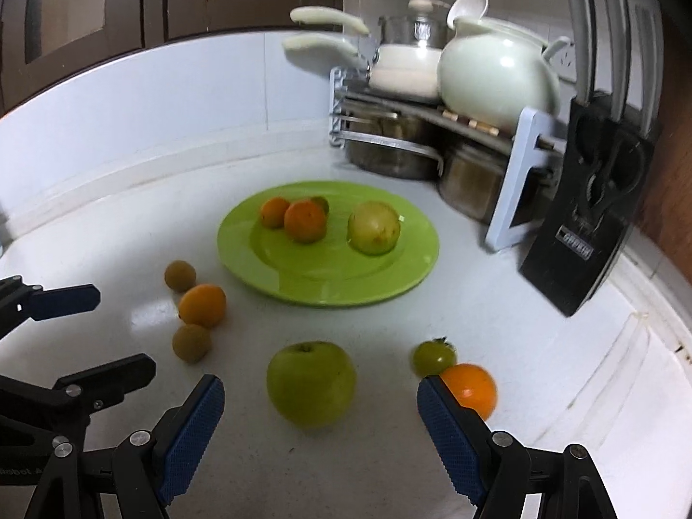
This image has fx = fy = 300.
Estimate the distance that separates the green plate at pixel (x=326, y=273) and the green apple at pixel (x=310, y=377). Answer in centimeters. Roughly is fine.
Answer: 13 cm
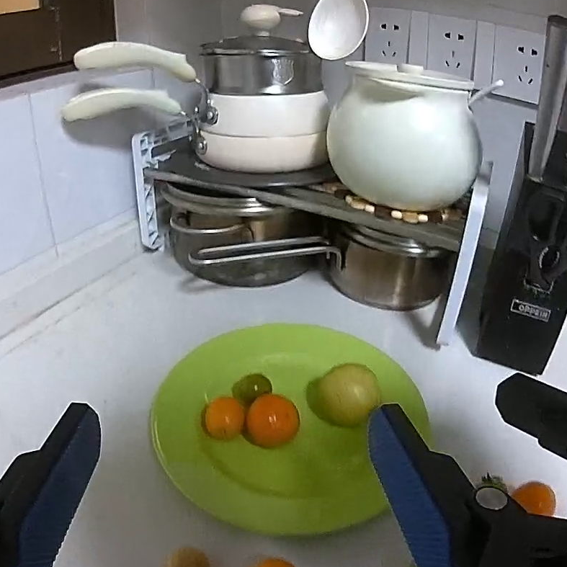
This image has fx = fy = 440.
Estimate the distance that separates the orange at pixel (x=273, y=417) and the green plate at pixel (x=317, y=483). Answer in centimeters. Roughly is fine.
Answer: 6 cm
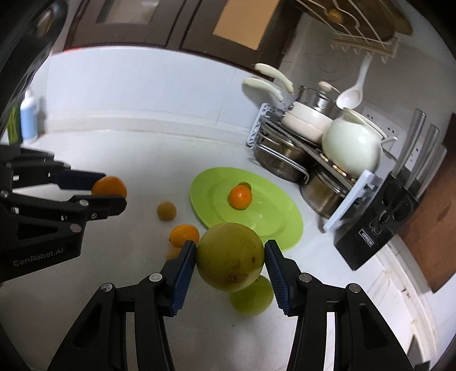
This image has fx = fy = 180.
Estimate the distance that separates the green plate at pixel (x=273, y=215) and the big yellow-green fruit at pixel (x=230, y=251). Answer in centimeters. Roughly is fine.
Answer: 25 cm
